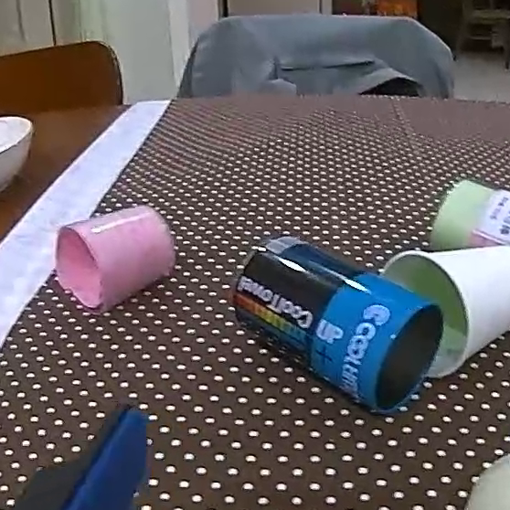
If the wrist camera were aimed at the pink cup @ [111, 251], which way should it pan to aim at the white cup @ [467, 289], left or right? Right.
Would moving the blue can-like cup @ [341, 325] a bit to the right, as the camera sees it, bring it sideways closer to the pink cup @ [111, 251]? No.
